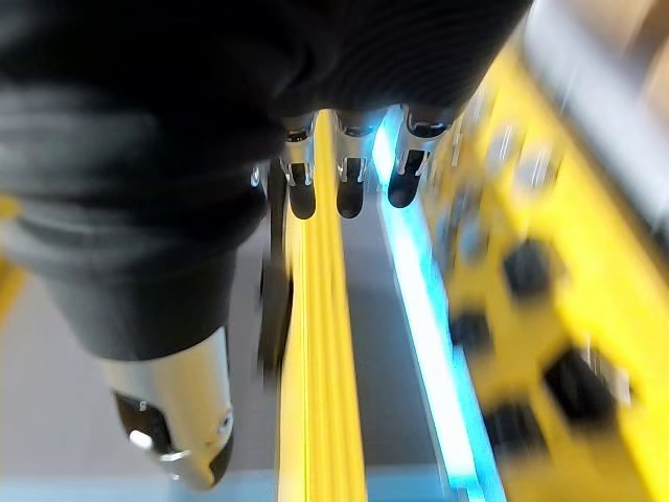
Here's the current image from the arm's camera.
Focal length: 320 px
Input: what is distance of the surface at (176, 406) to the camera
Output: 103mm
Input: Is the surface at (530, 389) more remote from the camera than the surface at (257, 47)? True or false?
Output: True
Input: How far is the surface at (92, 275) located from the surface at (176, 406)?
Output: 61mm
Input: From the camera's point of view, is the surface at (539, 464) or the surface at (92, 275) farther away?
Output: The surface at (539, 464)
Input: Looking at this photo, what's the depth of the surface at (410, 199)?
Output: 167mm
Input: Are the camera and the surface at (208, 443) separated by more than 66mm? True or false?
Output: True
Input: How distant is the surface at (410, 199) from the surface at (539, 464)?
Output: 611mm
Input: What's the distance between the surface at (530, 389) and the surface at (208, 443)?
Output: 620mm
